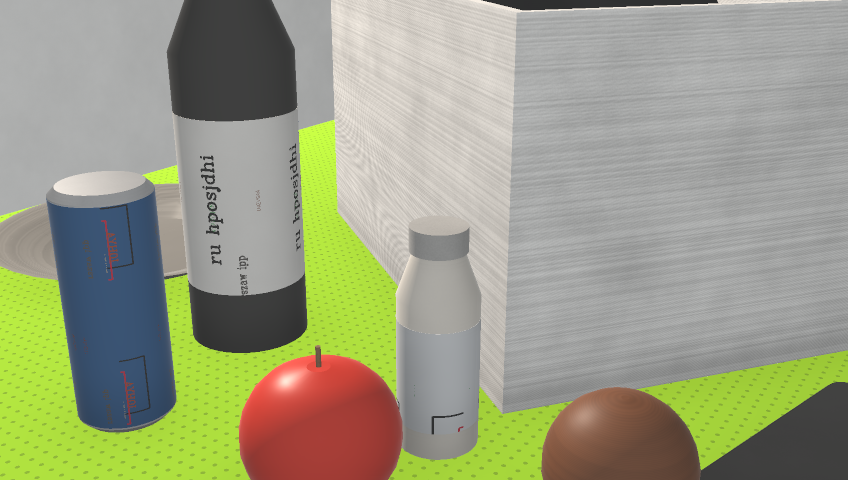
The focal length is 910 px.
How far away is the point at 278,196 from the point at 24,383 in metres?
0.187

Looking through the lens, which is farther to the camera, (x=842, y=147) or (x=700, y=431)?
(x=842, y=147)

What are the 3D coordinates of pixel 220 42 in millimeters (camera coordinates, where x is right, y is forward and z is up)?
(-115, 519, 112)

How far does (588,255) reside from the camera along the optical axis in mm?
497

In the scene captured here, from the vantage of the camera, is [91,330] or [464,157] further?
[464,157]

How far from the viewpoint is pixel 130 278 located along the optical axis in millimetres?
465

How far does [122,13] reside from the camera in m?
0.974

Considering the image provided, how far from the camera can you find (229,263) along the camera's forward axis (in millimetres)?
561

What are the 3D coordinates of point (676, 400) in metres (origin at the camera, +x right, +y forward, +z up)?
(0.146, 0.528, -0.093)

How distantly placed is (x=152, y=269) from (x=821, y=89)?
0.379 m

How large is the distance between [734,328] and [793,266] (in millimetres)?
51

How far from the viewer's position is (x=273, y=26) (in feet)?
1.759

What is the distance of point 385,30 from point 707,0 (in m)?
0.233

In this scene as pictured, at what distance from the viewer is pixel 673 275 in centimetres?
52.1

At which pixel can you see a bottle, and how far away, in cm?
[438, 341], 44.7 cm

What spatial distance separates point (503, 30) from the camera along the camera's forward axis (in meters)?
0.454

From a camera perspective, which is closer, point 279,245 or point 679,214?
point 679,214

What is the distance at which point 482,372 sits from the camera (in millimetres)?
536
